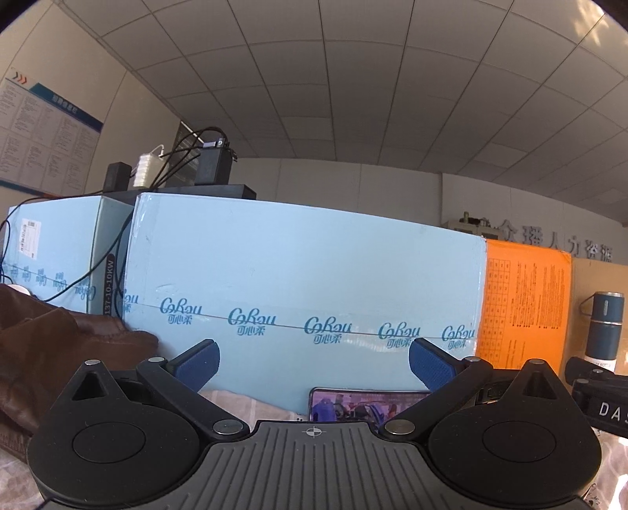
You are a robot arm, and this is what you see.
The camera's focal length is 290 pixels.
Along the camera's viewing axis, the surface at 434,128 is 2.8 metres out.
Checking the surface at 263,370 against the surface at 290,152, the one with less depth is the surface at 263,370.
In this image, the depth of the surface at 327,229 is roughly 0.3 metres.
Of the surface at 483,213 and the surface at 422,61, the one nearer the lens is the surface at 422,61.
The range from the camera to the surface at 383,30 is 1.5 metres.
